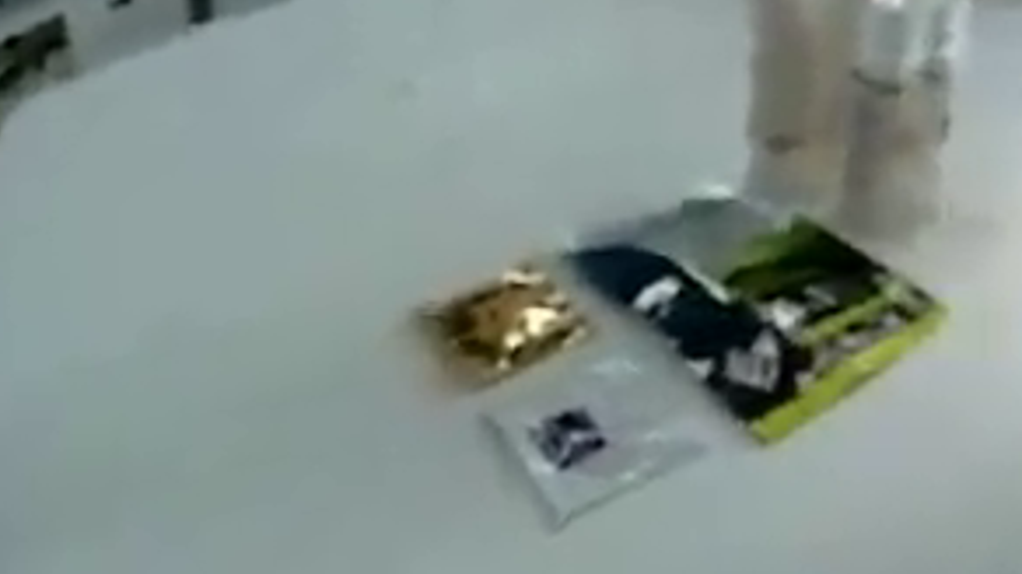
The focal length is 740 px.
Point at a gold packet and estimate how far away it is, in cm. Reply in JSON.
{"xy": [519, 320], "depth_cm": 32.8}
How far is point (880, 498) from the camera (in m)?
0.24
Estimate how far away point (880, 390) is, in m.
0.28
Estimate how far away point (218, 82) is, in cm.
66.6
